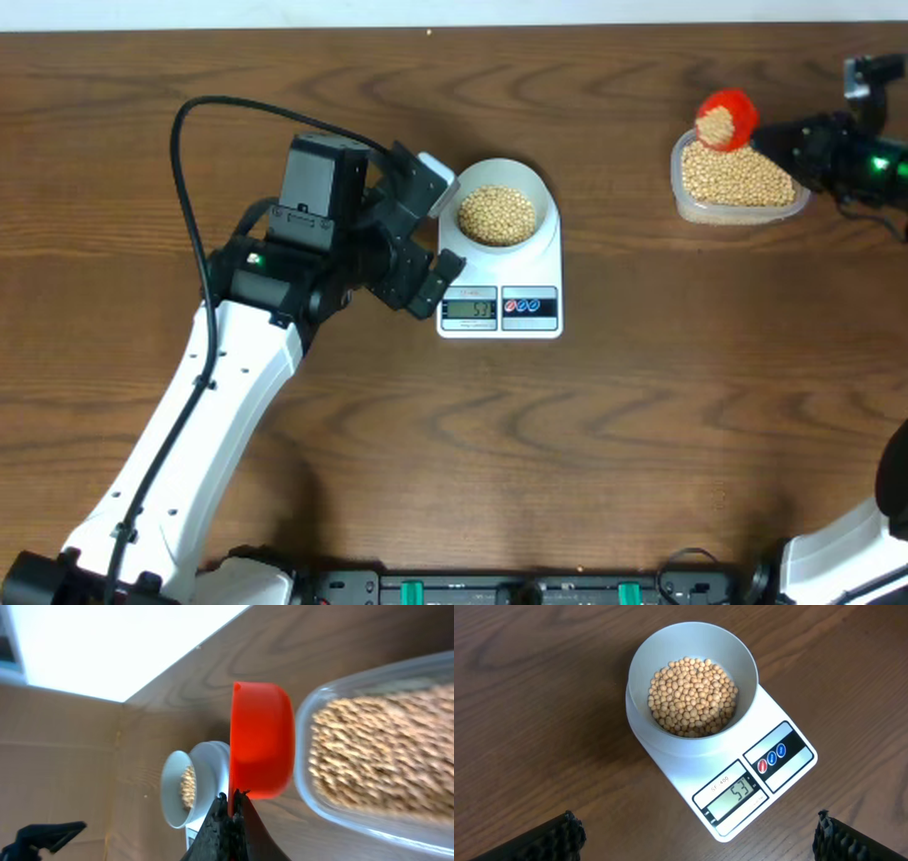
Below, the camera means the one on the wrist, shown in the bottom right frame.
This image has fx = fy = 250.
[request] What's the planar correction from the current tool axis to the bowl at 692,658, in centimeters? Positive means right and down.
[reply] [-0.9, -3.5]
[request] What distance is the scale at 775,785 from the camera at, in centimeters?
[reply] 27.6
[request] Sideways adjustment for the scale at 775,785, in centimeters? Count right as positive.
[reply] +8.3
